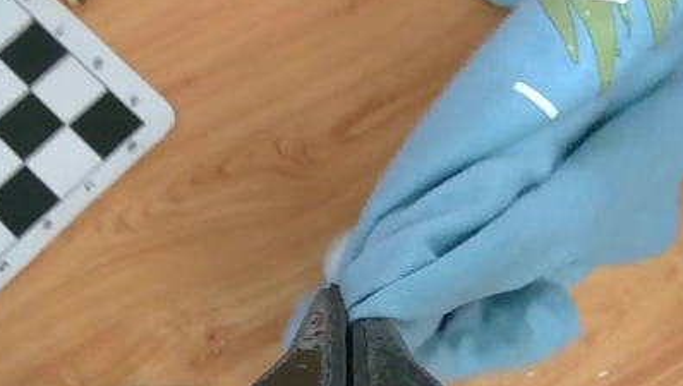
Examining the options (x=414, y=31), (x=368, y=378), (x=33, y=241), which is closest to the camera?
(x=368, y=378)

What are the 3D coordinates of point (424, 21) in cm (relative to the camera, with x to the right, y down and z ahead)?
(5.9, -12.1, 52.7)

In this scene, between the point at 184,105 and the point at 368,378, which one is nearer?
the point at 368,378

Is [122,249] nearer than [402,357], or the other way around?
[402,357]

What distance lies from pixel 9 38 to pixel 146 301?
0.680 ft

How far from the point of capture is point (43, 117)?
0.50 meters

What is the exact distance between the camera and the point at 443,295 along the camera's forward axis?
0.502 ft

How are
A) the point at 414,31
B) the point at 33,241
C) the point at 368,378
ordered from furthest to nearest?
the point at 414,31 → the point at 33,241 → the point at 368,378

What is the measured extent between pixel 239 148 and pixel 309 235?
76mm

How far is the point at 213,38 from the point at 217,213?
12.5 centimetres

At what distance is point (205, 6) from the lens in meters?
0.53

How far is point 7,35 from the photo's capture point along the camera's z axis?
51.6 cm

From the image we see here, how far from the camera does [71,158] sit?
49.5 cm

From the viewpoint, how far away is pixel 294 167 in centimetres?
49.8

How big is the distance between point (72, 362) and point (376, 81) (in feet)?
0.89

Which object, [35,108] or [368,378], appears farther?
[35,108]

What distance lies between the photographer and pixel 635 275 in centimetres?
48.3

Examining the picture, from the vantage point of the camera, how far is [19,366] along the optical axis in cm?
46.1

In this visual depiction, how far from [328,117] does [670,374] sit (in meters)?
0.28

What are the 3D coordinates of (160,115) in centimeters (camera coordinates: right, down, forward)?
(-12.1, -5.2, 50.3)

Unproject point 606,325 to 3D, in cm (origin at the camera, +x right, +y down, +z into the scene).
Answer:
(17.2, 8.6, 47.5)

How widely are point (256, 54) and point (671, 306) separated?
0.33 meters

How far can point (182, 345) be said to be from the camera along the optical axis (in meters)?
0.47
